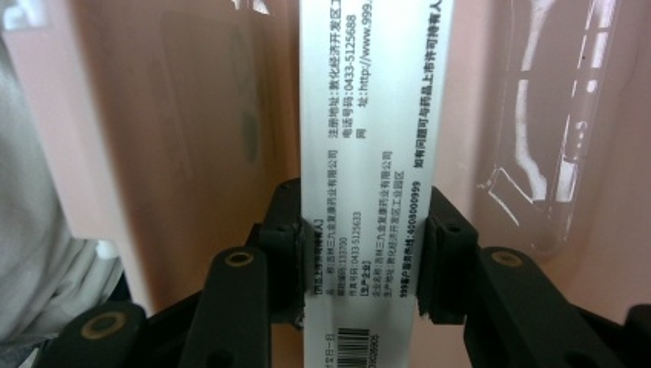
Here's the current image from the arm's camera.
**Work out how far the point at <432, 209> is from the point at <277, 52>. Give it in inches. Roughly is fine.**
4 inches

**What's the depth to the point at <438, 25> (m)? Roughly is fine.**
0.06 meters

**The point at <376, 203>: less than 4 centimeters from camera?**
no

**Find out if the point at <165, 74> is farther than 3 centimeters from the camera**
yes

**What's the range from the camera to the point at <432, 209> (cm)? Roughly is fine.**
8 centimeters

